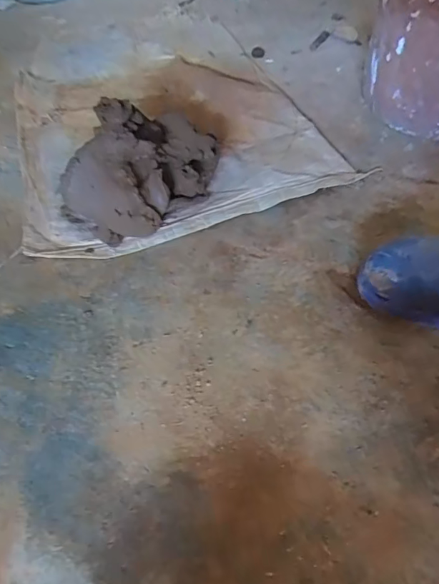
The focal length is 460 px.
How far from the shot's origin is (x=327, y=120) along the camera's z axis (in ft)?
2.489

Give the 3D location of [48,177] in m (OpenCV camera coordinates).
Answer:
(-0.255, -0.171, 0.683)

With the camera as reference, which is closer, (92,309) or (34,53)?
(92,309)

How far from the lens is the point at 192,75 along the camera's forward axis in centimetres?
82.5

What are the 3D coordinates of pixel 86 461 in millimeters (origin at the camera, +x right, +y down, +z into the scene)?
(-120, 154, 417)

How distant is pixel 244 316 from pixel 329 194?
23.0 centimetres

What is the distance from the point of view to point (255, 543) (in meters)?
0.371

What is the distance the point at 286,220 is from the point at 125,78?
1.610 ft

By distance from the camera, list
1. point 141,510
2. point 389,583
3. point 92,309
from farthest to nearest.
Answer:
point 92,309 > point 141,510 > point 389,583

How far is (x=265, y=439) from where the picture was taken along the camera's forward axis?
42.4 cm

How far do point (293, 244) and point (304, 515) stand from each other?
0.314 metres

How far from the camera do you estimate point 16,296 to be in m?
0.543

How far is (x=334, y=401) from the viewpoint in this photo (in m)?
0.446

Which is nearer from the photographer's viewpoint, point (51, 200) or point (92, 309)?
point (92, 309)

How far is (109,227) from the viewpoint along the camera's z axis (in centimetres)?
57.7

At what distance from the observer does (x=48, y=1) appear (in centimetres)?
118.4

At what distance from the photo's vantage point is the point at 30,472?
412 mm

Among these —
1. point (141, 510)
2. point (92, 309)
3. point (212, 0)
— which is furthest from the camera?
point (212, 0)

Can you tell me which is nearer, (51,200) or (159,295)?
(159,295)

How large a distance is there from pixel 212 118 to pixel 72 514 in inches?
23.41

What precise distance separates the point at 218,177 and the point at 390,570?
19.92 inches

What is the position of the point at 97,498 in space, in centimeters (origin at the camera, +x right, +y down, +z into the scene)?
(-10.5, 17.8, 39.6)

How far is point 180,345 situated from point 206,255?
0.457ft
